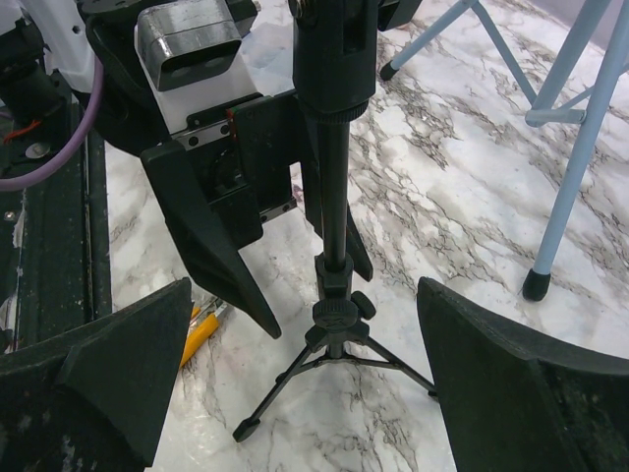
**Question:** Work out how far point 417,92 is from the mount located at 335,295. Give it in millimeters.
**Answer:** Just about 422 mm.

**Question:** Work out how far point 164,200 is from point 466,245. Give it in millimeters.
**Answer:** Just about 295 mm.

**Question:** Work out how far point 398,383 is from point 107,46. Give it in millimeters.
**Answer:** Just about 310 mm.

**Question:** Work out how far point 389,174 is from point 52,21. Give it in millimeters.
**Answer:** Just about 330 mm.

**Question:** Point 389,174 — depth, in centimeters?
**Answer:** Close to 44.2 cm.

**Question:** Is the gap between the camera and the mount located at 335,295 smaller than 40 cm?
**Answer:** Yes

